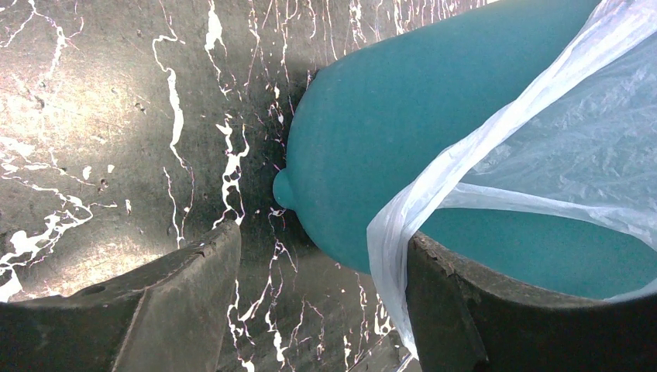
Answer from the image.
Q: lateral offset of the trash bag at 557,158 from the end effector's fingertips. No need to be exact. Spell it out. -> Right one hundred fourteen millimetres
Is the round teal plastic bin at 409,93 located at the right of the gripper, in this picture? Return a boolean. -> True
